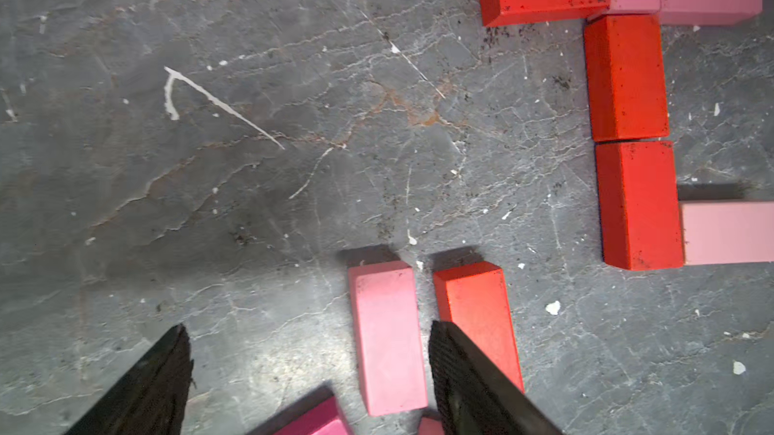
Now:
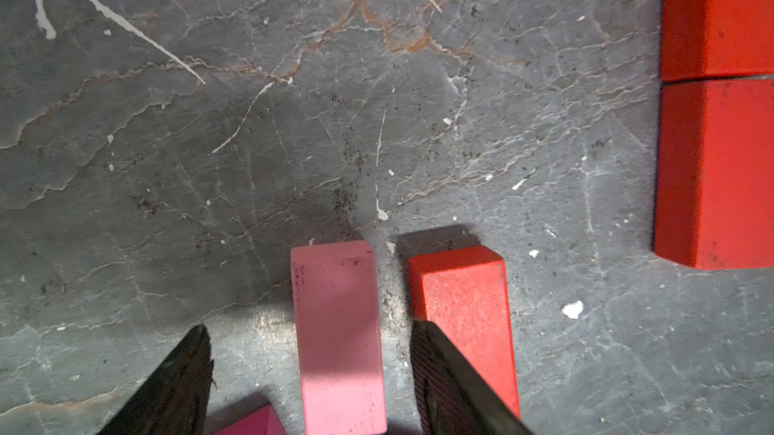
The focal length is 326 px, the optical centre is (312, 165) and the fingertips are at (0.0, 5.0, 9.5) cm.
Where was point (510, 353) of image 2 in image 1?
[512, 344]
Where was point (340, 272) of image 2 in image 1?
[384, 285]
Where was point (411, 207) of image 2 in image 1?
[432, 234]
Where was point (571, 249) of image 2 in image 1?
[547, 262]
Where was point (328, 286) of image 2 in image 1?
[376, 296]
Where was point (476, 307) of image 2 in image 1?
[485, 308]
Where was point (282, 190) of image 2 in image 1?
[340, 225]
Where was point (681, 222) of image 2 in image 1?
[618, 238]
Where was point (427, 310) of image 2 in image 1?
[451, 311]
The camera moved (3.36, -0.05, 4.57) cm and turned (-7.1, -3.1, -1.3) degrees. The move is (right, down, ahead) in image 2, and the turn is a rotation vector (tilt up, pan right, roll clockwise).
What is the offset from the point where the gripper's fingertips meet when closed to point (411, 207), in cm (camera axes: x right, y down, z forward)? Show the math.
In image 1: (432, 234)
Lens distortion: small
With the camera's turn undone = (432, 234) rotated by (7.1, 3.1, 1.3) degrees = (449, 197)
Parallax in x = 449 - 411 = 38 px
Pixels from centre = 449 - 312 = 137 px
Depth = (focal length * move right - pixels from centre * move ahead) / parallax = (326 * 3.36 - 137 * 4.57) / 38 = (1095.36 - 626.09) / 38 = 469.27 / 38 = 12.3 cm
Right of the camera = (x - centre x) * depth / focal length = (411 - 312) * 12.3 / 326 = 3.7 cm
Down from the camera = (y - centre y) * depth / focal length = (207 - 165) * 12.3 / 326 = 1.6 cm
Offset = (right, down, depth) - fingertips = (3.7, 1.6, 12.3) - (0.0, 5.0, 9.5) = (3.7, -3.4, 2.8) cm
Would the fingertips close on that exact spot? no
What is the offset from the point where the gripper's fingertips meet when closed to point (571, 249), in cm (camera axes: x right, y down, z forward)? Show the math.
In image 1: (547, 262)
Lens distortion: small, but non-square pixels can throw off triangulation
Depth ≈ 12.5 cm
Right of the camera ≈ 10.0 cm
Down from the camera ≈ 3.0 cm
Offset = (right, down, depth) - fingertips = (10.0, 3.0, 12.5) - (0.0, 5.0, 9.5) = (10.0, -2.0, 3.0) cm
Would the fingertips close on that exact spot? no
